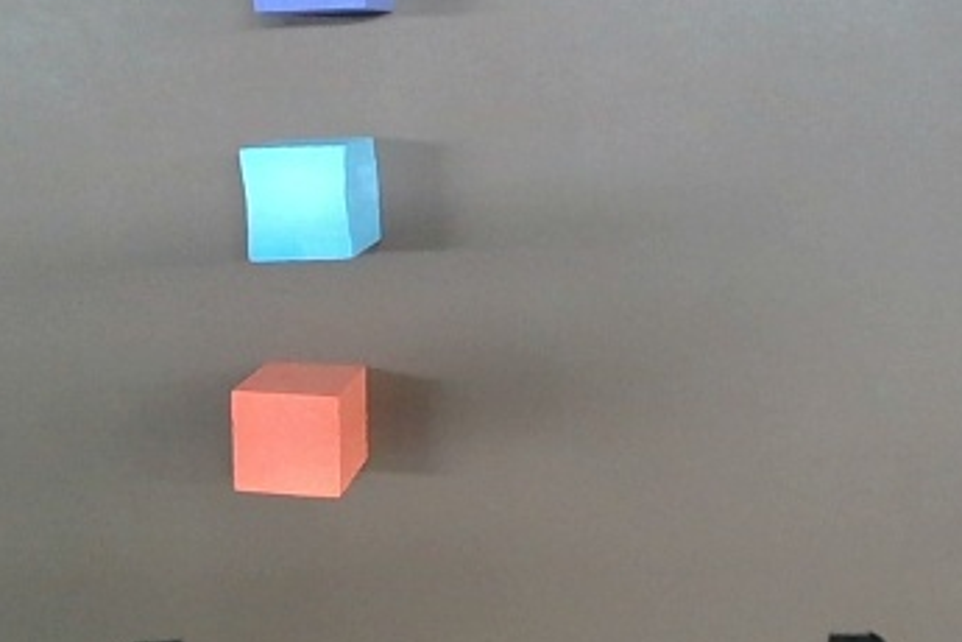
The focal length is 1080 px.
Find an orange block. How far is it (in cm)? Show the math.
Pixel: (299, 411)
Edge pixels: (232, 429), (366, 429)
Size in pixels = 366 - 232 = 134 px
True size ~ 7.6 cm
Depth = focal length * true size / size in pixels = 1080 * 7.6 / 134 = 61.3 cm
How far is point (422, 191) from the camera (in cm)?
63.2
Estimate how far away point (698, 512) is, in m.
0.658
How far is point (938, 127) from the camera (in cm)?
60.1
